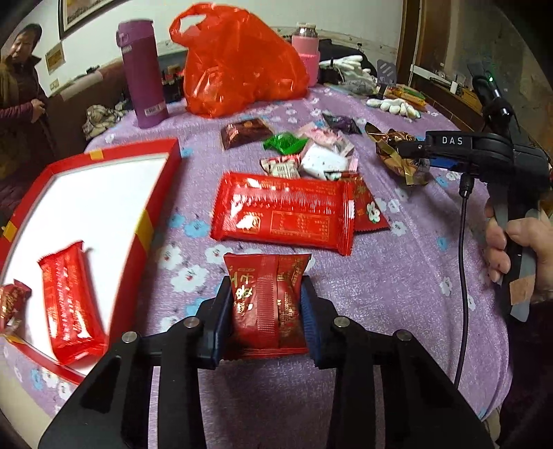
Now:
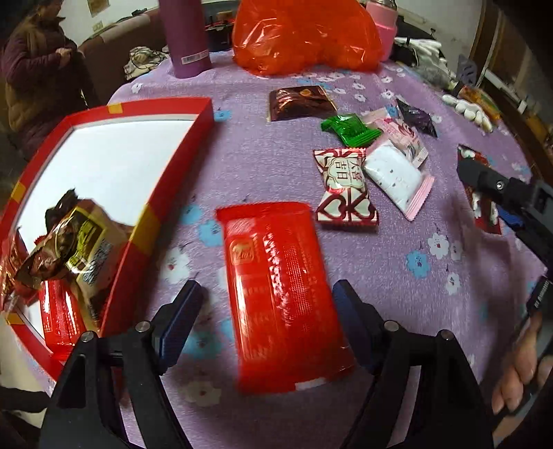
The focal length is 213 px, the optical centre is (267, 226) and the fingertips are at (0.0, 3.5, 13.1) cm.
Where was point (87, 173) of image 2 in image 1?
[76, 212]
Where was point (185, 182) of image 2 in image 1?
[166, 201]
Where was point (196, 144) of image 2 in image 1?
[171, 174]
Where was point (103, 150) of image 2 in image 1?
[89, 189]
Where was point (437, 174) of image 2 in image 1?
[365, 160]
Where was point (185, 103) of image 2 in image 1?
[157, 144]
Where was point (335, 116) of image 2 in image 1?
[273, 136]
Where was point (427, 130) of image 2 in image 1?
[352, 130]
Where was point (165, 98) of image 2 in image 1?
[139, 143]
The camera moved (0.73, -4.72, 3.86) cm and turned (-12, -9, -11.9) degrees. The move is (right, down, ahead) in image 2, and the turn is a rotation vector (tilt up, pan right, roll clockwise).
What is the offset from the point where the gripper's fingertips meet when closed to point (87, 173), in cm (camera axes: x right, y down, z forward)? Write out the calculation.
Match in image 1: (76, 212)
Lens distortion: too large to triangulate
Depth by eye ≈ 15.4 cm
Right of the camera ≈ -18.3 cm
Down from the camera ≈ -5.4 cm
From the fingertips = (right, down, depth) − fingertips = (-18.3, -5.4, 15.4) − (0.0, 3.5, 13.1) = (-18.3, -8.9, 2.3) cm
Would closing now pinch that exact spot? no
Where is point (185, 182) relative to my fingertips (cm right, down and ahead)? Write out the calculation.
Match in image 1: (166, 201)
Lens distortion: small
With the camera's turn undone = (166, 201) rotated by (12, 9, 11.9) degrees = (212, 140)
Disparity in y = 140 − 182 = -42 px
Pixels from centre = 140 − 226 = -86 px
Depth = (focal length × move down − pixels from centre × move ahead) ÷ disparity = (213 × (-4.72) − (-86) × 3.86) ÷ (-42) = (-1005.36 − (-331.96)) ÷ (-42) = -673.4 ÷ (-42) = 16.0 cm
Right of the camera ≈ -6.6 cm
Down from the camera ≈ -3.6 cm
From the fingertips = (right, down, depth) − fingertips = (-6.6, -3.6, 16.0) − (0.0, 3.5, 13.1) = (-6.6, -7.1, 2.9) cm
Would closing now pinch that exact spot? no
